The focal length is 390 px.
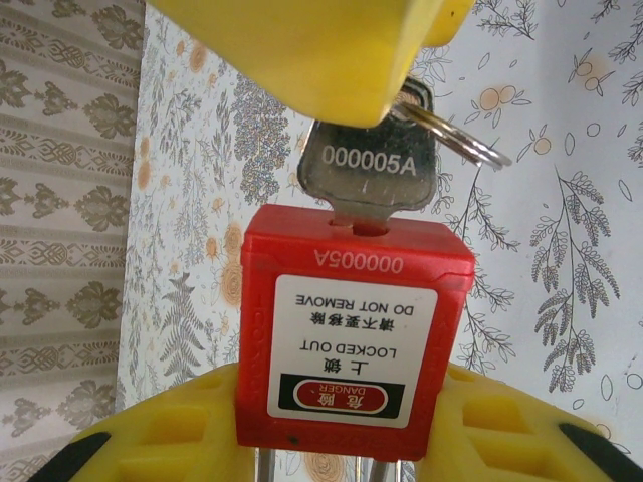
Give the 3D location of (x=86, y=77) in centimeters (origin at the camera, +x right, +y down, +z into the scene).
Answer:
(-34.8, -24.0, 56.7)

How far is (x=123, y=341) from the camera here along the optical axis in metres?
0.542

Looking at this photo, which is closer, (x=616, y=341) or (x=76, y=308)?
(x=616, y=341)

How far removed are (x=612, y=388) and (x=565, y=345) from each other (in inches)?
0.96

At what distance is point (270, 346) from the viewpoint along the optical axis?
0.221ft

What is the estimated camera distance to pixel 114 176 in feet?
1.938

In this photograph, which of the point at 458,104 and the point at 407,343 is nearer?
the point at 407,343

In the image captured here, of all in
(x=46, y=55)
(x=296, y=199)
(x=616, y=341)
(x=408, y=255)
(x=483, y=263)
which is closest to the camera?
(x=408, y=255)

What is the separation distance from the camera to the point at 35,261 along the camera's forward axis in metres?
0.516

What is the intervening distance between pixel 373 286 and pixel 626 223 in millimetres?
173

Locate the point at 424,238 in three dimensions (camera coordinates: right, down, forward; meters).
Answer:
(0.017, -0.001, 0.068)

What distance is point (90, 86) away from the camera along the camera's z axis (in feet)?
1.872

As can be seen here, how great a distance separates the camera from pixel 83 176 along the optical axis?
1.841 feet

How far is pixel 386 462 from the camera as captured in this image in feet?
0.250

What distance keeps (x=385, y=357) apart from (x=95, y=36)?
2.295 feet

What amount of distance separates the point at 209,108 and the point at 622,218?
394 millimetres

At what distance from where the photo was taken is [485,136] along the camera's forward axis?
22.4cm

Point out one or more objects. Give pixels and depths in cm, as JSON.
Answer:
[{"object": "held padlock", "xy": [352, 331], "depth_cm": 6.6}, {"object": "key", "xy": [367, 171], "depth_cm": 6.6}]
